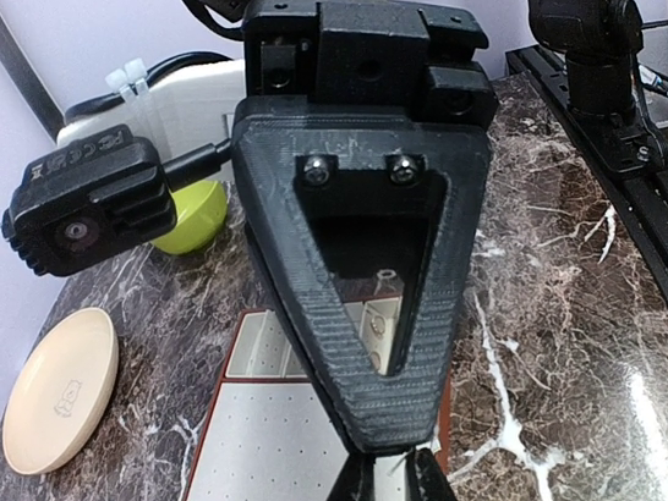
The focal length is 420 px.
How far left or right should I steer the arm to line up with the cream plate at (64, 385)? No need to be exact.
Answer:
Should be 34 centimeters to the left.
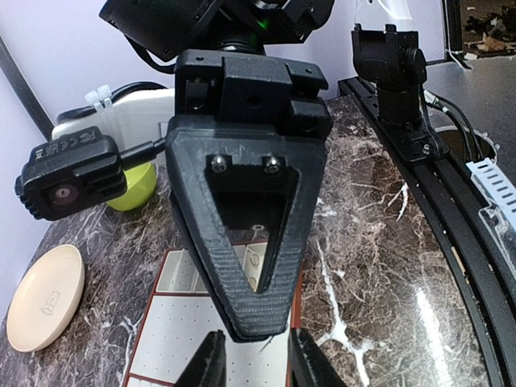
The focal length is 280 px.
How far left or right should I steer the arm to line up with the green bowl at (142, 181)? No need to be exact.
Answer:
Should be 17 centimeters to the left.
